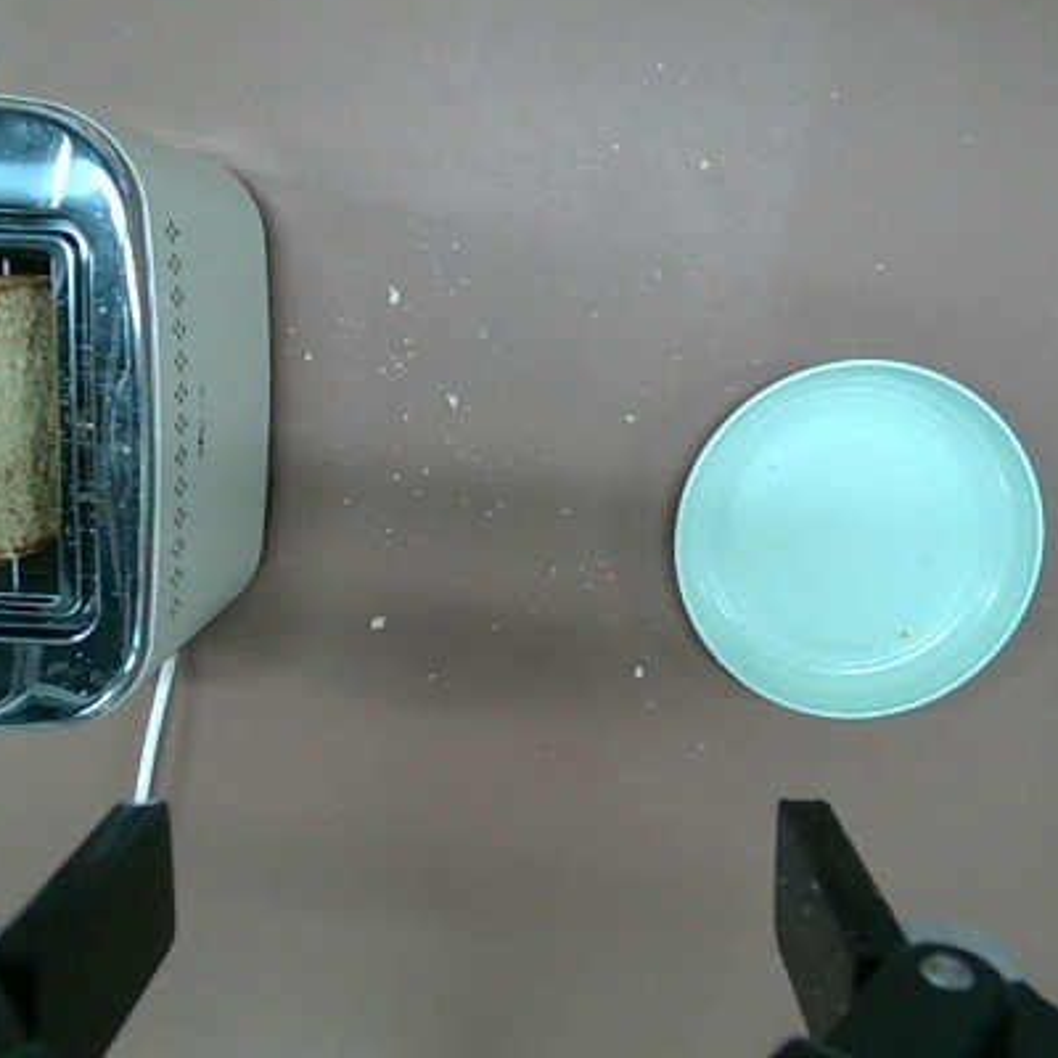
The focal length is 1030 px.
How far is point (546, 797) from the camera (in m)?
0.602
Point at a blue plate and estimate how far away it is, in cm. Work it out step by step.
Location: (860, 522)
Endpoints: (693, 621), (1024, 456)
Size in pixels = sqrt((1024 - 693)^2 + (621 - 456)^2) = 370 px
True size ≈ 19.9 cm
Distance from the camera = focal length * true size / size in pixels = 1030 * 19.9 / 370 = 55.4 cm
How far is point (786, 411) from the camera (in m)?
0.558
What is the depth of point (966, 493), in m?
0.564
